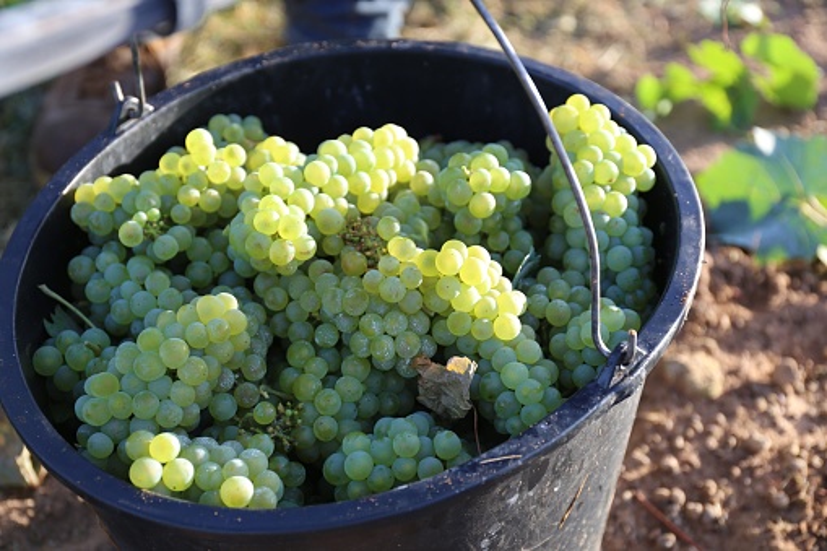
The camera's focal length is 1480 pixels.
Of the two, the point at (385, 75) and the point at (447, 282), which is closest to the camera? Answer: The point at (447, 282).
Distance between the point at (286, 290) and the grape stem near (65, 304) please
No need to be exact. Answer: Around 4 in.
At what distance from the camera does the grape stem near (65, 304) appear? No need to be exact. Answer: Around 27 in.
At what distance from the camera does the point at (108, 381) appear? No need to be exact. Answer: Around 24 in.
So how far away from us is the point at (286, 290) in this picture? No need to be exact. Answer: Around 26 in.
What's the 3D distance the point at (385, 75) to the point at (447, 282)? No need to be exact. Answer: Around 7 in.
